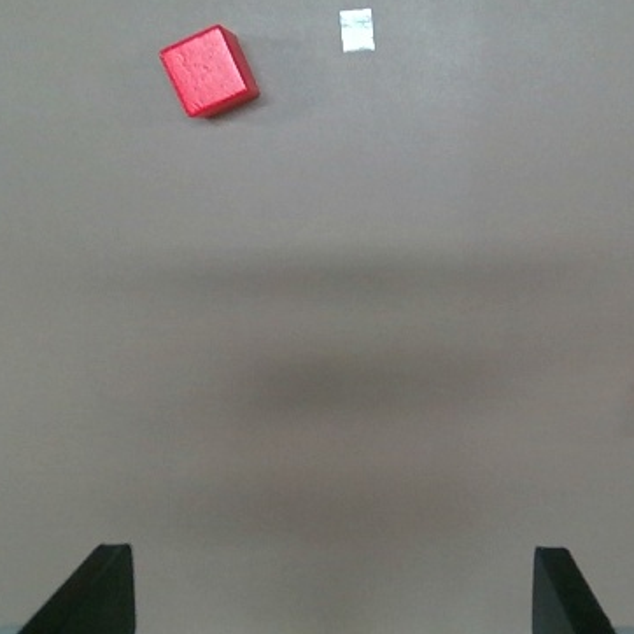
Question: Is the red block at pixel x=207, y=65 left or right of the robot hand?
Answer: left

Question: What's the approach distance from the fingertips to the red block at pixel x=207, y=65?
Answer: approx. 333 mm

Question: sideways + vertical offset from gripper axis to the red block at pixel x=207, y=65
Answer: left: 111 mm, then up: 203 mm

